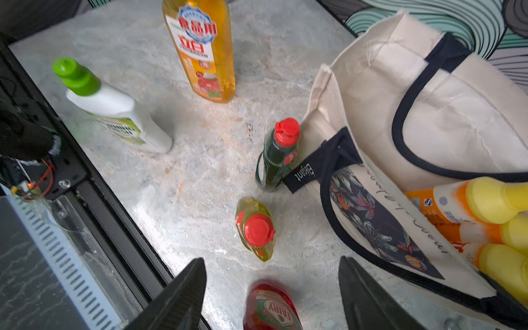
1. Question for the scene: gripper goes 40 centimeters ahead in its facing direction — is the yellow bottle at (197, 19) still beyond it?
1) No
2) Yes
1
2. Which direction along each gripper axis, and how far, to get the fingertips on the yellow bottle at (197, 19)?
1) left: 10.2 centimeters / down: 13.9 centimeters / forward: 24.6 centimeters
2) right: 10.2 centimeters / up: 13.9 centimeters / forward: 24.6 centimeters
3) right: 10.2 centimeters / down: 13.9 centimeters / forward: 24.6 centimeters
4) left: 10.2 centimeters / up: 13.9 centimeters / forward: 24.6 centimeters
4
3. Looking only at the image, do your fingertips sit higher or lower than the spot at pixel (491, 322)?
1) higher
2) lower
1
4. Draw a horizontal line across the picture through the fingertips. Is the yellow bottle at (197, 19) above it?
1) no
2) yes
2
